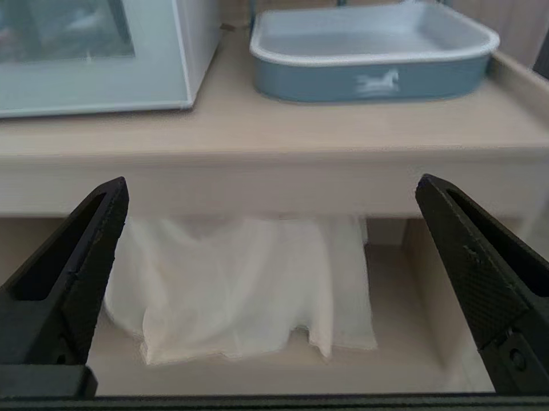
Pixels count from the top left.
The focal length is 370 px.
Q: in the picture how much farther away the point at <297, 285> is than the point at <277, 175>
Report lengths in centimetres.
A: 24.7 centimeters
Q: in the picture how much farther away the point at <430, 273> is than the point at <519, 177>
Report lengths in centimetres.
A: 34.3 centimeters
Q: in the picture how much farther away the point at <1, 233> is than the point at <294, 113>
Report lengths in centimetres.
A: 13.4 centimeters
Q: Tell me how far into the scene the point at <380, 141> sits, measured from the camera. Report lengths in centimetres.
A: 43.5 centimeters
